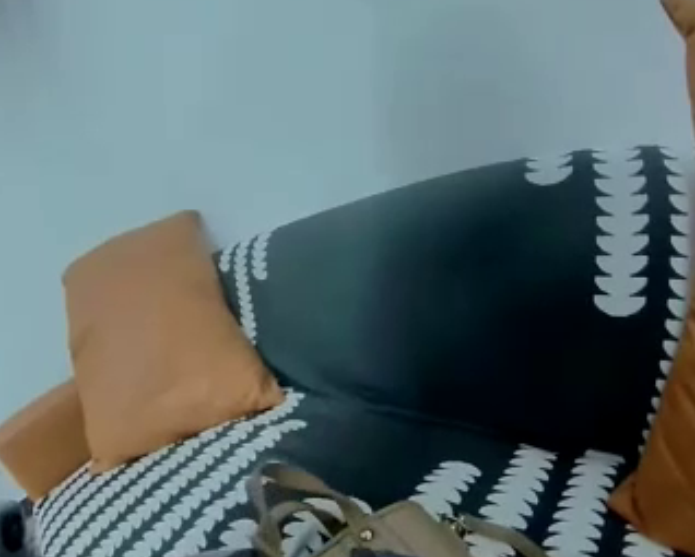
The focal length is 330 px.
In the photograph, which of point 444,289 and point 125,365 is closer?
point 444,289

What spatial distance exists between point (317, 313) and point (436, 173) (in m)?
0.274

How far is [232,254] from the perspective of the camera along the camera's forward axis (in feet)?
2.369

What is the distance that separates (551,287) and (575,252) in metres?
0.042

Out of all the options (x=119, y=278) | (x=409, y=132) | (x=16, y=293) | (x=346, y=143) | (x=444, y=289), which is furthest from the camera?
(x=16, y=293)

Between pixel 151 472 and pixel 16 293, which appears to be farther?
pixel 16 293

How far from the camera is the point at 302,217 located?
626mm

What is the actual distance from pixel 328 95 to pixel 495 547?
62.7cm

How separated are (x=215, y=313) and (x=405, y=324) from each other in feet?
1.308

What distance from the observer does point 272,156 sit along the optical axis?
0.641 m

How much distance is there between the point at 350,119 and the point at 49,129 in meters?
1.500

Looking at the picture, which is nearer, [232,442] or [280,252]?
[232,442]

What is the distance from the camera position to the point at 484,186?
0.387 meters

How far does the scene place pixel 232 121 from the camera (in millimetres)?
667

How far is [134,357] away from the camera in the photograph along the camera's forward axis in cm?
54.3

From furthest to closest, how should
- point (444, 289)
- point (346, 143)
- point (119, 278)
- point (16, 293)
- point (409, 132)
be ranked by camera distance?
point (16, 293)
point (119, 278)
point (346, 143)
point (409, 132)
point (444, 289)

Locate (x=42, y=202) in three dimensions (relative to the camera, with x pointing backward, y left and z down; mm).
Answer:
(-1139, 1277, -433)

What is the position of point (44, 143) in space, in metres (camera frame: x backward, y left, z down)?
(-1.147, 1.268, -0.706)

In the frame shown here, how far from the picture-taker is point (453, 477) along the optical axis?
0.309 meters

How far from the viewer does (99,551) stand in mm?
270

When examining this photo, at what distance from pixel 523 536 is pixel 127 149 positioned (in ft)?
4.200

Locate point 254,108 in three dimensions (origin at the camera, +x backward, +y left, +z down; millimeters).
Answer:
(-630, 166, -335)

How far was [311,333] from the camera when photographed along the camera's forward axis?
0.561m
